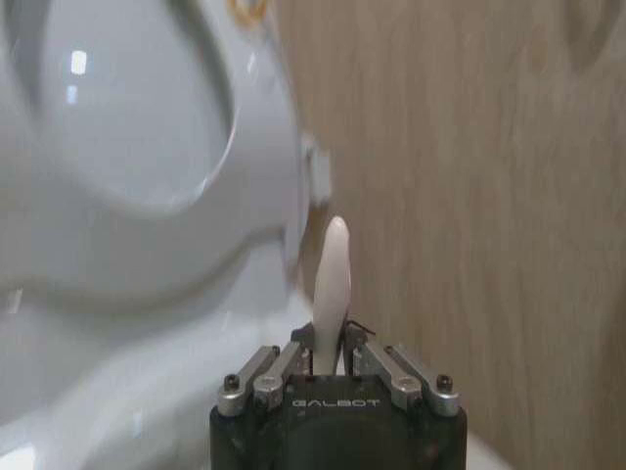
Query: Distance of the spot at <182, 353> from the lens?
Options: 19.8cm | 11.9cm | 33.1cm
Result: 33.1cm
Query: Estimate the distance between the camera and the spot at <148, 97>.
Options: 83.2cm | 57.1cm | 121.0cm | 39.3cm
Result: 39.3cm
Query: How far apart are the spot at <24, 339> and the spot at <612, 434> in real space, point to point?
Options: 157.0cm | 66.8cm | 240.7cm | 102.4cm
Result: 66.8cm
